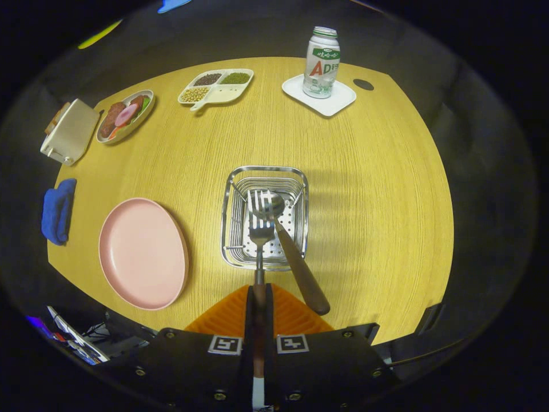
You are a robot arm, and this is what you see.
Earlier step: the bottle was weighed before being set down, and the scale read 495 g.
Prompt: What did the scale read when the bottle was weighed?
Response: 495 g

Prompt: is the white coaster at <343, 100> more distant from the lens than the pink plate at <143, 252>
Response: Yes

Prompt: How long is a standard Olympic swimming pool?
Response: 50 metres

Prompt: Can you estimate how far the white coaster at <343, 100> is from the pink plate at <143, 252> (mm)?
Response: 497

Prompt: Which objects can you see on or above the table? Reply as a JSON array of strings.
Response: ["pink plate", "metal wire basket", "fork", "utensil with a brown handle", "divided dish", "plate of colourful items", "white toaster", "blue cloth", "bottle", "white tray"]

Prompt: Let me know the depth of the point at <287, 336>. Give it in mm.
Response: 66

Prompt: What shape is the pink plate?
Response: The pink plate is round.

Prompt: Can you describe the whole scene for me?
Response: A gripper reaches over a light wooden table, holding a fork above a metal wire basket. Around the table are a pink plate, a divided dish with small foods in it, a plate of colourful items, a white toaster, a blue cloth and a bottle on a white tray. The area around the table is dark.

